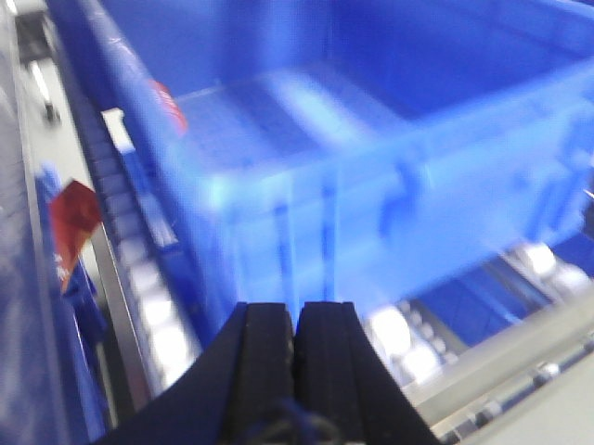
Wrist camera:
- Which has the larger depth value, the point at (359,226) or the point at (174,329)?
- The point at (174,329) is deeper.
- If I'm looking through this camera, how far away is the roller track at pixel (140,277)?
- I'd say 384 mm.
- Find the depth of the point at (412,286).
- Depth: 331 mm.
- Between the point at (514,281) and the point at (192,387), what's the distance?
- It comes to 373 mm.
